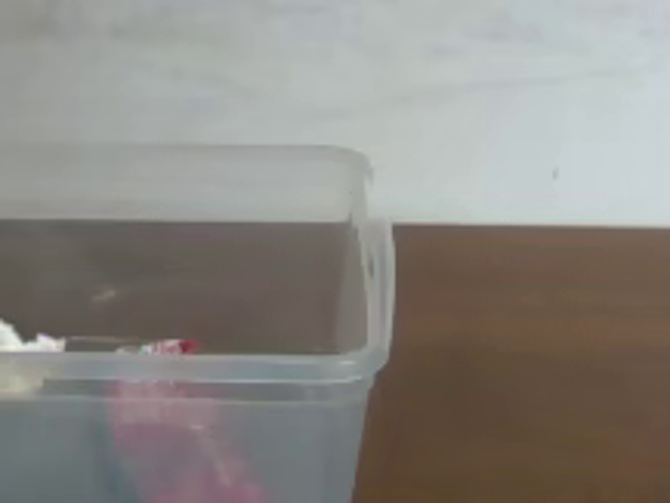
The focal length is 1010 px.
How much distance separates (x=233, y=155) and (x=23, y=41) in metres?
0.212

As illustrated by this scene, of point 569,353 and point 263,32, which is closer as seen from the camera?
point 569,353

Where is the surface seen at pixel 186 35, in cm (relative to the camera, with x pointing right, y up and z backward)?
(-8.7, 12.3, -58.6)

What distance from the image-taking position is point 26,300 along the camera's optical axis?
0.472m

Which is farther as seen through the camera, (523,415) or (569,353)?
(569,353)

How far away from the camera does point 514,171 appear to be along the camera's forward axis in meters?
0.628

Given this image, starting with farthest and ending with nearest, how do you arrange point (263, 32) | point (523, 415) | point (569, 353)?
point (263, 32) > point (569, 353) > point (523, 415)

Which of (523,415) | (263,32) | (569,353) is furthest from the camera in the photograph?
(263,32)

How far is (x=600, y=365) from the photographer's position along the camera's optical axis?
19.29 inches

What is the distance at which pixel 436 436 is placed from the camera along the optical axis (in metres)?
0.429

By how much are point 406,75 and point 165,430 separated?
356mm

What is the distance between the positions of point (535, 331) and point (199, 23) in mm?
255

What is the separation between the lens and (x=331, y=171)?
442 mm

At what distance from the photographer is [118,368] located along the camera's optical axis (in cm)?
28.2

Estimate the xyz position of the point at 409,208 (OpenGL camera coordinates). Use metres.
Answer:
(0.044, 0.025, -0.635)

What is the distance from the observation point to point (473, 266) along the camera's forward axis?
58.7 cm

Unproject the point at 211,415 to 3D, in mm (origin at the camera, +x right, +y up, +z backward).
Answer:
(-36, -48, -289)

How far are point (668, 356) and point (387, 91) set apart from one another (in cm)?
21.9

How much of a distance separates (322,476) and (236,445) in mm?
29

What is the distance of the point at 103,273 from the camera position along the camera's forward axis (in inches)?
18.35

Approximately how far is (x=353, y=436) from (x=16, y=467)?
0.345 ft

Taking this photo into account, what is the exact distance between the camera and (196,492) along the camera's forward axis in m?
0.307
